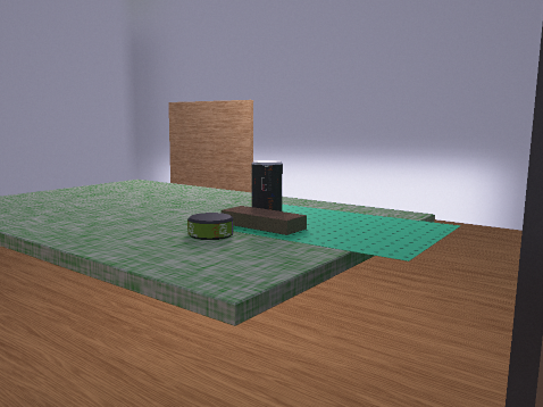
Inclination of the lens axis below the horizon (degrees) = 10
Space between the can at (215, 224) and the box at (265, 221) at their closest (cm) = 4.4
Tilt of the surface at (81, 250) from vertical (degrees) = 88
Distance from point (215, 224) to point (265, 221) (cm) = 11.5
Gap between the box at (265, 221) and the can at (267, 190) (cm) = 1.1
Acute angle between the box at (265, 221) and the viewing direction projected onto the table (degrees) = 54
